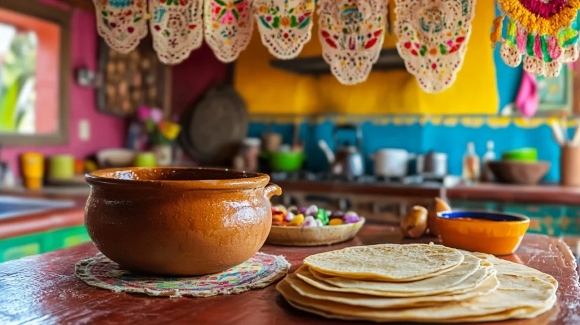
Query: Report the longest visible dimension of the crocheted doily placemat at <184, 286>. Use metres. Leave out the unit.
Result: 0.30
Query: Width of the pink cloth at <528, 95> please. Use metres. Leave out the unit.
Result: 0.08
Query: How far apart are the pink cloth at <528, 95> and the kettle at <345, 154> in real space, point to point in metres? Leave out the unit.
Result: 0.73
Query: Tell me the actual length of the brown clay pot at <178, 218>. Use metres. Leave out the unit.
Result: 0.26
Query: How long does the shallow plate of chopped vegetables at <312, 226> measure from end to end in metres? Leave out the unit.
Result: 0.16
